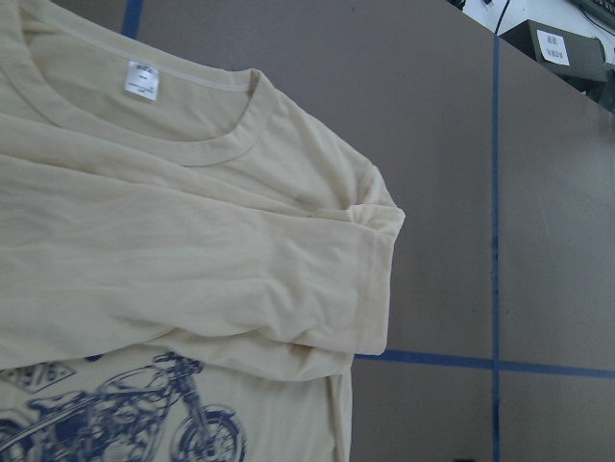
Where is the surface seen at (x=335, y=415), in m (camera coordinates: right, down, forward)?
(0.022, 0.144, 0.355)

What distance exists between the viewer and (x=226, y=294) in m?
0.325

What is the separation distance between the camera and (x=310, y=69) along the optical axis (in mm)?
412

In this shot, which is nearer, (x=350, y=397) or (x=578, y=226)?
(x=350, y=397)

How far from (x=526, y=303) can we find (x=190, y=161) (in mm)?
390

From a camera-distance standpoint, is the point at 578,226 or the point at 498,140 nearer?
the point at 498,140

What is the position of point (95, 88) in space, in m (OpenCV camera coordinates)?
(-0.149, -0.102, 0.314)

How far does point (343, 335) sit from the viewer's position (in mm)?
370

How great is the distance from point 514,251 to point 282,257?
290 mm

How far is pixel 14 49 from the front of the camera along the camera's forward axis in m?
0.293

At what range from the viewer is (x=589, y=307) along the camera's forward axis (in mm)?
553

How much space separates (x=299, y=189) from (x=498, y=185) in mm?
259

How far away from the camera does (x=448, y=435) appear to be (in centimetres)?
41.4

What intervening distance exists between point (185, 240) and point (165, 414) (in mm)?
119

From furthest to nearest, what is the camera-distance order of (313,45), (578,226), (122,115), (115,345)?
(578,226), (313,45), (122,115), (115,345)

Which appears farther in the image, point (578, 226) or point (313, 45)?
point (578, 226)

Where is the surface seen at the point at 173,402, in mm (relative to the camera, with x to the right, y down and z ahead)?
(-91, 114, 302)

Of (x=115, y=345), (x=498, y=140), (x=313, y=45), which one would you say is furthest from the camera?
(x=498, y=140)

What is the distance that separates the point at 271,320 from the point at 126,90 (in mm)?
199

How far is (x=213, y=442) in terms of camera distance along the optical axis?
31.0 centimetres

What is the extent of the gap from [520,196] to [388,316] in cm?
24.5

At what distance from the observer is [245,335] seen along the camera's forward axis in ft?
1.092

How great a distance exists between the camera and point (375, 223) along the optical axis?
0.411 m
